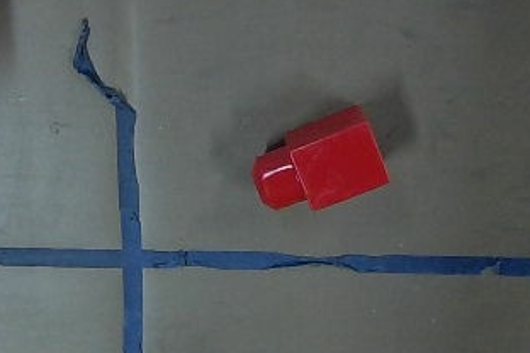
- Tell me the width of the red block at pixel (328, 163) in the real world. Roughly is fine. Say it as you would aloud.
- Four centimetres.
